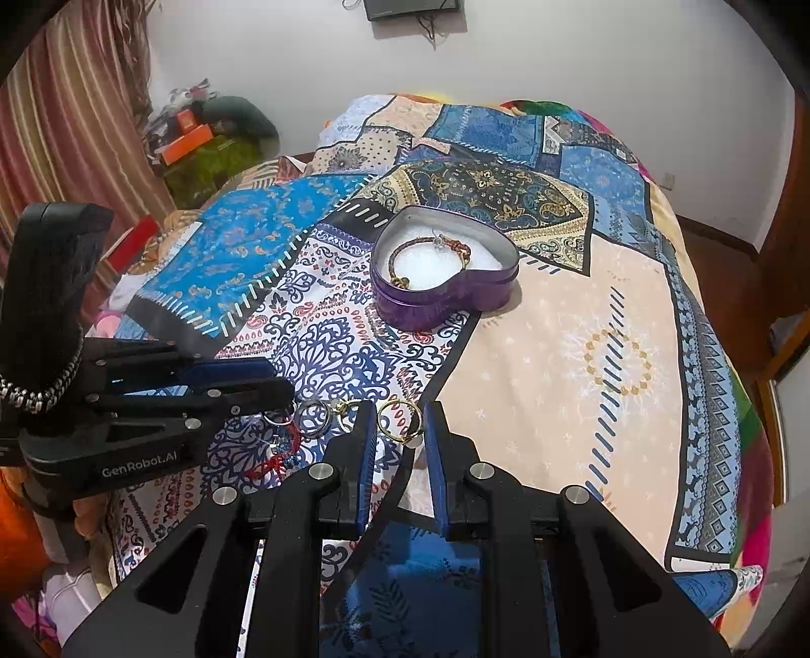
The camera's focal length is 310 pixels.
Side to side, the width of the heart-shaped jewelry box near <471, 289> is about 9.2 cm.
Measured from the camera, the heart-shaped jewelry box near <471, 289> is 19.0 cm away.
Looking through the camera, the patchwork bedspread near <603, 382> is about 16.3 cm away.
